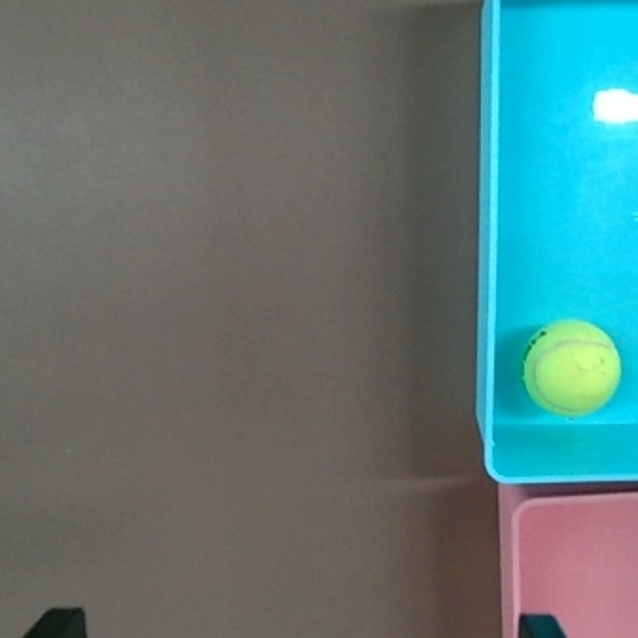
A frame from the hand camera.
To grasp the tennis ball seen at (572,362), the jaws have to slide right.
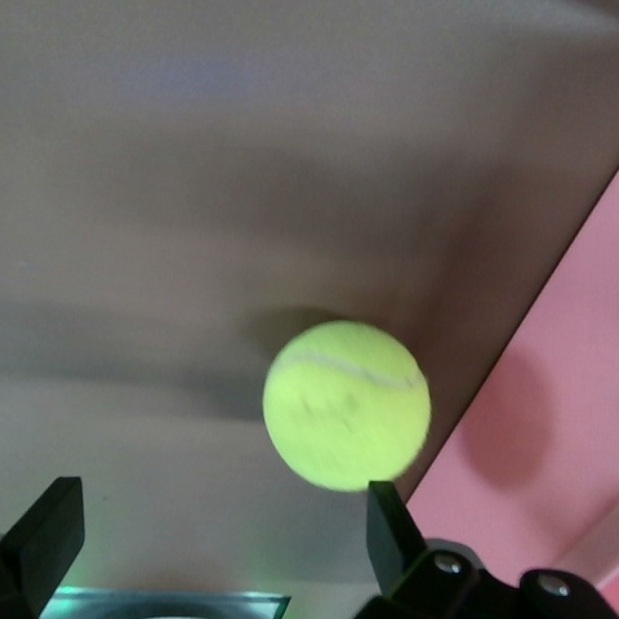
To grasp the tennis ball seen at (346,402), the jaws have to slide right.
